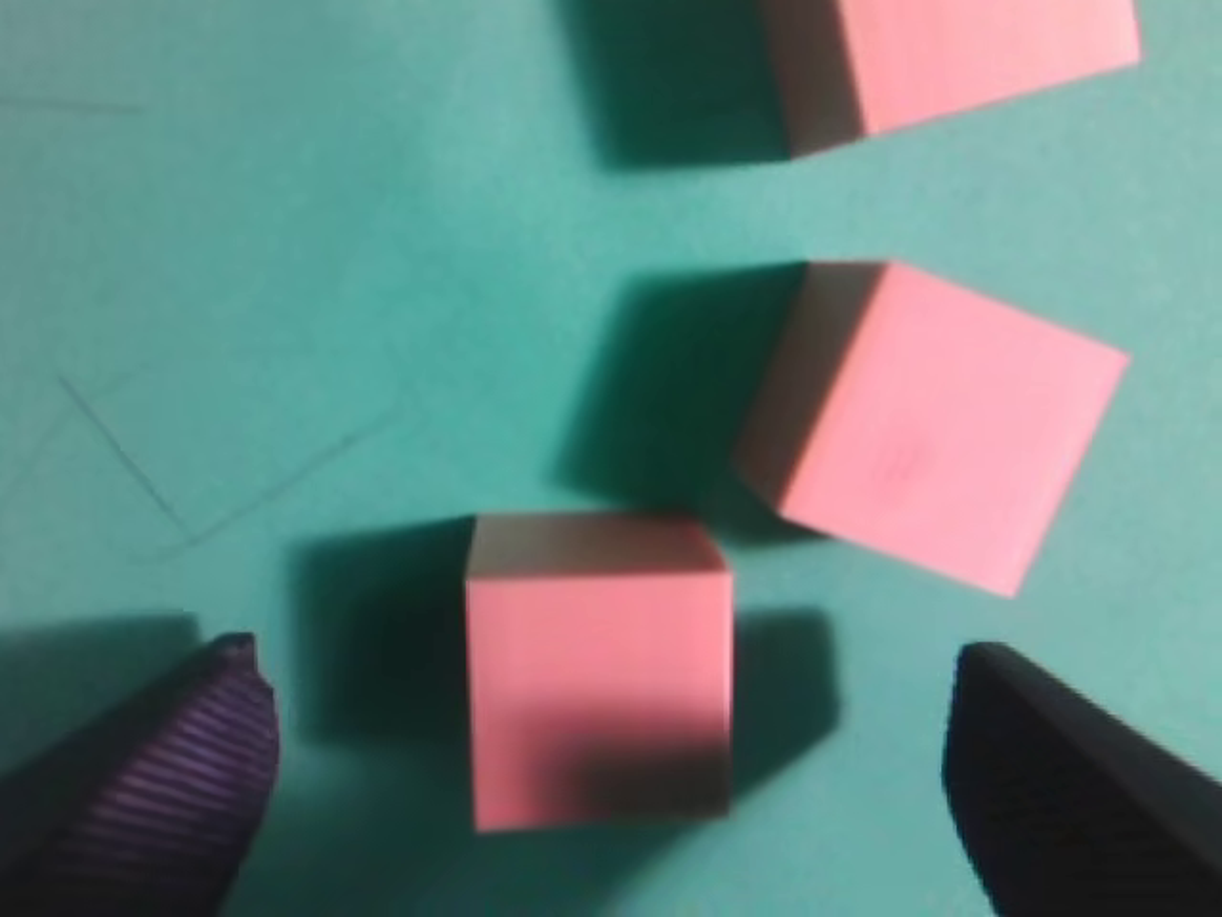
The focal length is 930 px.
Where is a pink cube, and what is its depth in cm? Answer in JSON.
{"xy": [923, 421], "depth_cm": 10.5}
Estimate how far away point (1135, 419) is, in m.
0.137
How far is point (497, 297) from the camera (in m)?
0.127
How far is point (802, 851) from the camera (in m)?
0.147
